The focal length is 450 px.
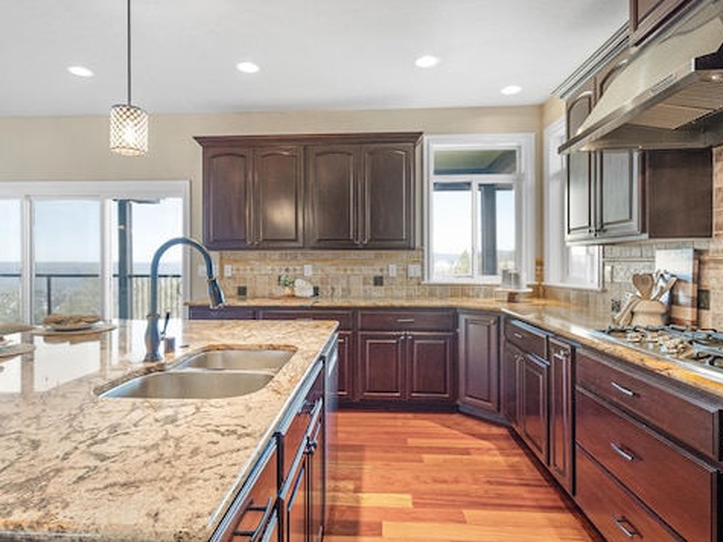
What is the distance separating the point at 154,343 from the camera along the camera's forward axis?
1.48m

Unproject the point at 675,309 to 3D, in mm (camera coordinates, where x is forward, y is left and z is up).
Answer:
(2317, -1600, -199)

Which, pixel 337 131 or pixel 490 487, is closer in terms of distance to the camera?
pixel 490 487

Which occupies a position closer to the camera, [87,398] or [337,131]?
[87,398]

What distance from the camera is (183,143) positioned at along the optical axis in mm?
4345

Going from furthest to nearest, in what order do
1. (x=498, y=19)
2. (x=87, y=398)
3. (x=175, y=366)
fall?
(x=498, y=19) → (x=175, y=366) → (x=87, y=398)

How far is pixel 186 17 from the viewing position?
2.62 metres

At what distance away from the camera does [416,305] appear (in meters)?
3.59

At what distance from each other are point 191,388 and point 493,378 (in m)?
2.40

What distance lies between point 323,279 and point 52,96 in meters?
2.85

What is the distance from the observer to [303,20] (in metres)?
2.67

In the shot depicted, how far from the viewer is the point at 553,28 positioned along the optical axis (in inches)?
110

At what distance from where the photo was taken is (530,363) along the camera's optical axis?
104 inches

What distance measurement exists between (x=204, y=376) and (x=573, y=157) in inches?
100

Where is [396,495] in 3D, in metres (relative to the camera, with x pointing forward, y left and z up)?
(2.30, -0.18, -1.16)

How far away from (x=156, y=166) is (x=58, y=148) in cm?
100

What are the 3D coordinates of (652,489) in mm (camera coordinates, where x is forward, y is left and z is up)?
(1501, -966, -728)

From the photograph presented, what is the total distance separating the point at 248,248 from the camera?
396 centimetres

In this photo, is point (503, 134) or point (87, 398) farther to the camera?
point (503, 134)

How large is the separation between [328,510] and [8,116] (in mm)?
4792

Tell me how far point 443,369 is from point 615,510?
1872mm

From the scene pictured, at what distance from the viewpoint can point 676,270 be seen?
7.55ft

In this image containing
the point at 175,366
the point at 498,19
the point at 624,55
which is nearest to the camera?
the point at 175,366
